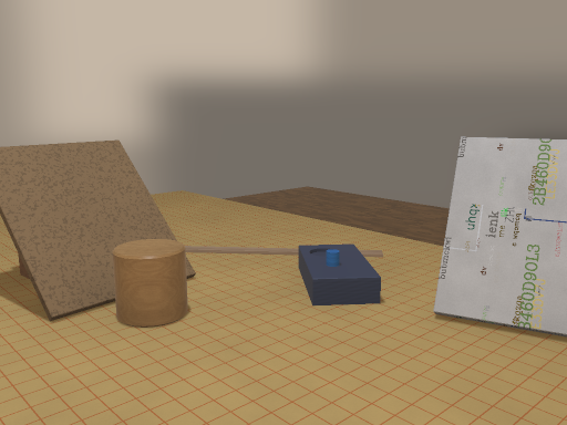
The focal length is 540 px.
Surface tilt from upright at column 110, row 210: 44 deg
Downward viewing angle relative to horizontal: 12 deg
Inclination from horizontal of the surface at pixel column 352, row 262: 0 deg
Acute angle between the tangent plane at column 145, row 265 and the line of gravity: 1 deg
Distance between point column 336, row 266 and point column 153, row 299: 14.5 cm
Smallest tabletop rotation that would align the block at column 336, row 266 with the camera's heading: 5 deg
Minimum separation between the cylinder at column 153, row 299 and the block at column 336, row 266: 9.1 cm
